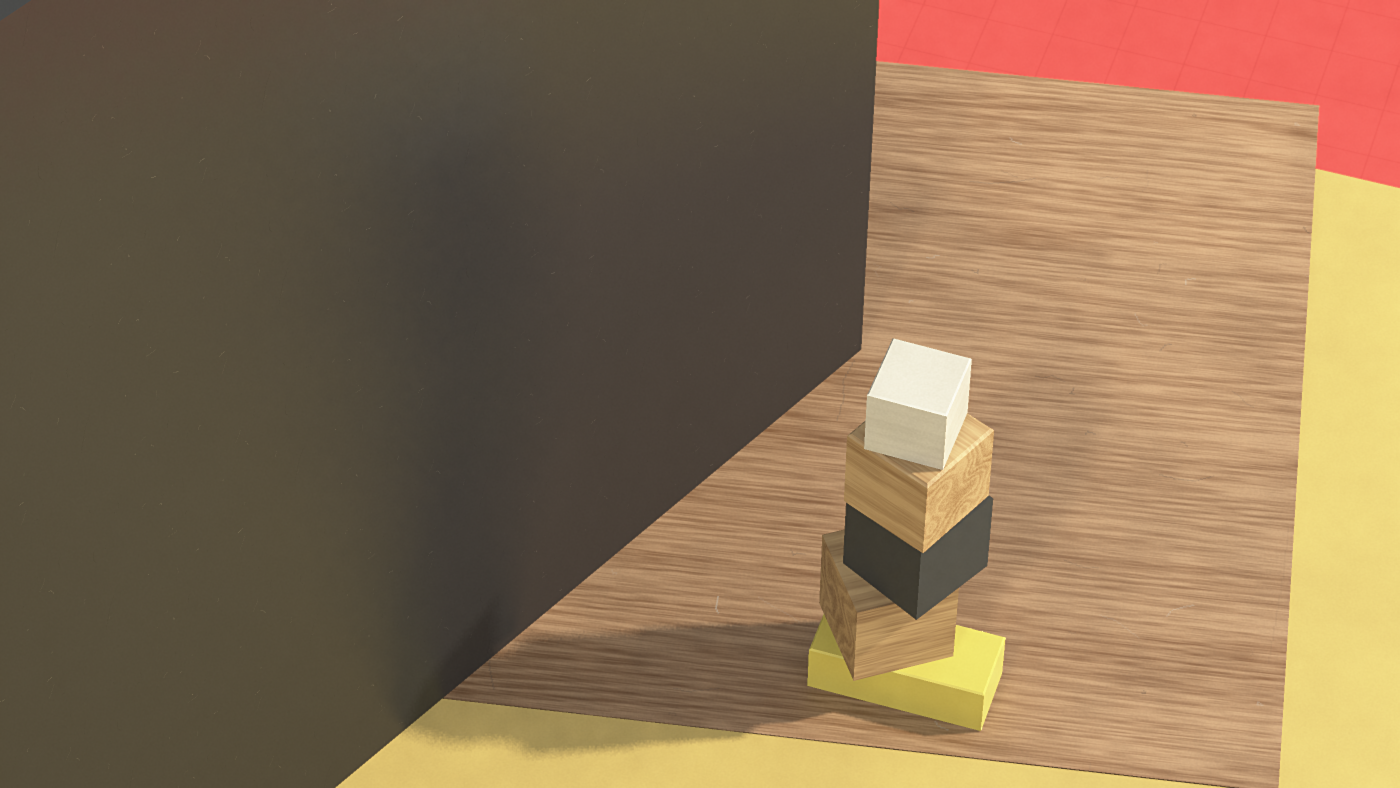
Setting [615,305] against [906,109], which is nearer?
[615,305]

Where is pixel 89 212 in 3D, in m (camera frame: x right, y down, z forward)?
(-0.159, -0.047, 1.140)

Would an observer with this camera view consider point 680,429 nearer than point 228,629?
No

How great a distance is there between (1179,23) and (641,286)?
4.775 ft

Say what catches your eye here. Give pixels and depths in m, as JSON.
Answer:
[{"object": "cube", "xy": [917, 403], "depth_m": 1.321}]

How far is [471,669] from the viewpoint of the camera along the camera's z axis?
4.697ft

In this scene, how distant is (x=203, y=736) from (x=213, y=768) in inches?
0.71

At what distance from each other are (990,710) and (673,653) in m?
0.106

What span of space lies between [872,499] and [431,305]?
0.158 meters

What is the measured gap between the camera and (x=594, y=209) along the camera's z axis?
134.0cm

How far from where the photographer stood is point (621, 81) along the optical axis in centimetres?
131.4

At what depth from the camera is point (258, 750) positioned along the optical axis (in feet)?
4.432

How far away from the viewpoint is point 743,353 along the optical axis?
1466 millimetres

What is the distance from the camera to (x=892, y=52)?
9.094 ft

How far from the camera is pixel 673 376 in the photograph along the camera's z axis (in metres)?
1.436

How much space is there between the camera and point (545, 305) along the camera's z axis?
1.347m

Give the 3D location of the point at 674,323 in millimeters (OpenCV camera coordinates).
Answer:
(-8, -23, 1418)

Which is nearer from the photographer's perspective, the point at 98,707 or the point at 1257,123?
the point at 98,707
